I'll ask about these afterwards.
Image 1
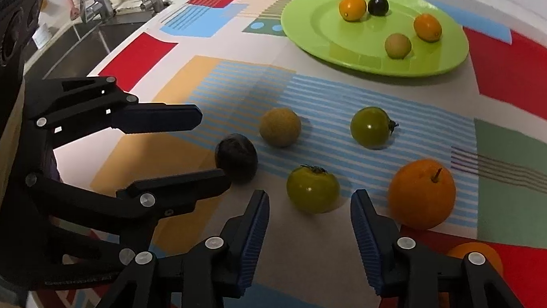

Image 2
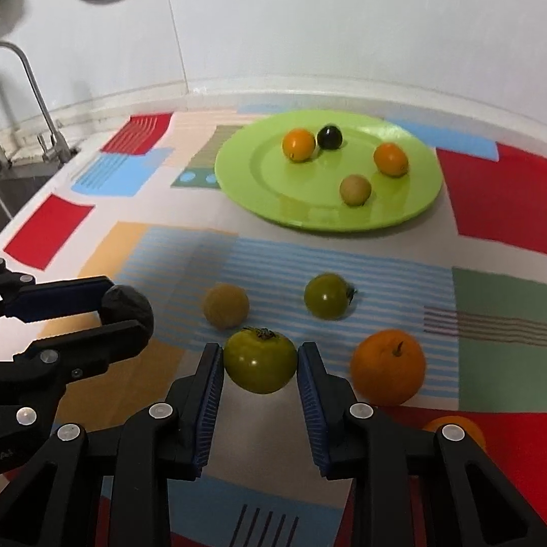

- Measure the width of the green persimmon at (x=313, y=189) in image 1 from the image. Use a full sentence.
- From the image, the width of the green persimmon at (x=313, y=189) in image 1 is estimated at 3.0cm.
